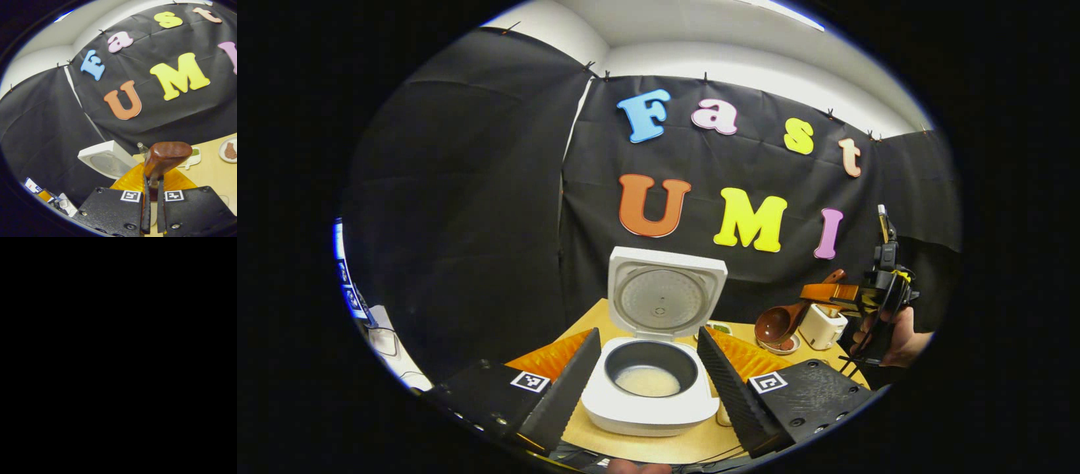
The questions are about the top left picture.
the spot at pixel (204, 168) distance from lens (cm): 35
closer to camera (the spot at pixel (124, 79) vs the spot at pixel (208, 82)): spot at pixel (208, 82)
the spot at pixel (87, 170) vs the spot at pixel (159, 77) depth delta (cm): 49
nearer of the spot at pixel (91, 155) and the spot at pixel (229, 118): spot at pixel (91, 155)
